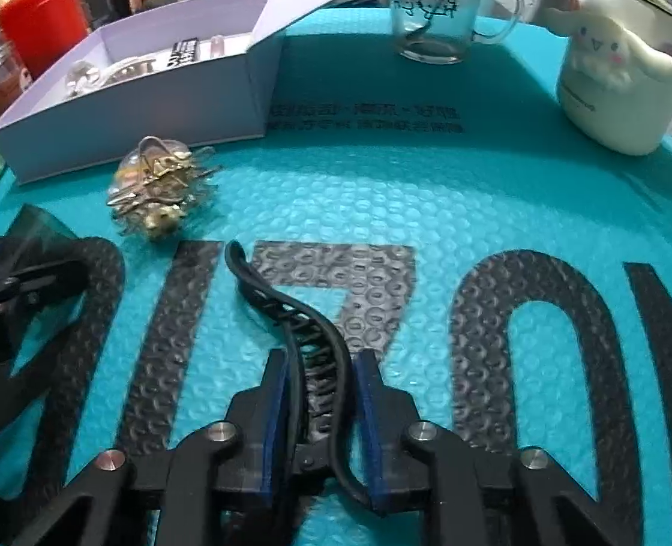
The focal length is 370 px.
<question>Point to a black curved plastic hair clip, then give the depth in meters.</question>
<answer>(297, 327), 0.130 metres</answer>
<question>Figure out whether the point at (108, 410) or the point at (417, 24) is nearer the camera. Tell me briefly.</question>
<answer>The point at (108, 410), I think.</answer>
